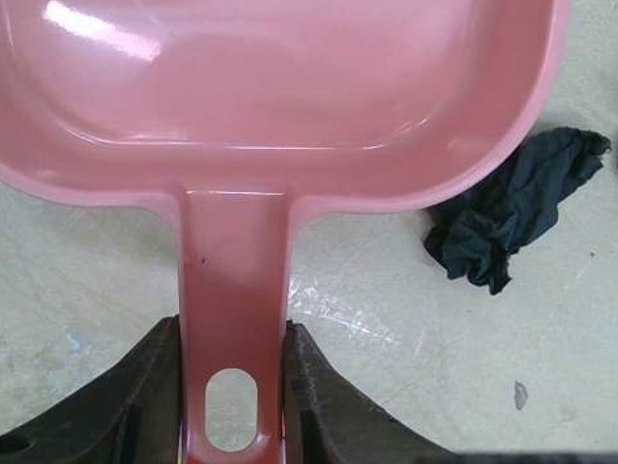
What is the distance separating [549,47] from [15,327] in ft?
0.620

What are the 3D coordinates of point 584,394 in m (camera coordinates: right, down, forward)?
(0.119, 0.070, 0.251)

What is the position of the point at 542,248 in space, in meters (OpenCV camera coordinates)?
(0.090, 0.007, 0.225)

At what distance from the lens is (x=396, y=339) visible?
0.226 meters

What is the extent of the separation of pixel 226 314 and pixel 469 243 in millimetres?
102

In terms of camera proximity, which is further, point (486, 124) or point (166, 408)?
point (486, 124)

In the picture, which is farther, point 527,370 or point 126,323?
point 527,370

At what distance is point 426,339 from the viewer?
0.228 m

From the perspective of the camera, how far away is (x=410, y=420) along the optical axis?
0.239 m

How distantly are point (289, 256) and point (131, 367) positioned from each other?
4.1 cm

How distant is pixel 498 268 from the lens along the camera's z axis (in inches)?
8.13

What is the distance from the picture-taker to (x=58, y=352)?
0.662ft

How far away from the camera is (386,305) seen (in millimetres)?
220

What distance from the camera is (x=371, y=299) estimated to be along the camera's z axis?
21.8cm

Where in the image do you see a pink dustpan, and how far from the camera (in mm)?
(224, 38), 145 mm

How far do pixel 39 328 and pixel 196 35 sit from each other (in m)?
0.123

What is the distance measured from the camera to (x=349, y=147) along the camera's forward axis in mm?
154

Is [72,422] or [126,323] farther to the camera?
[126,323]
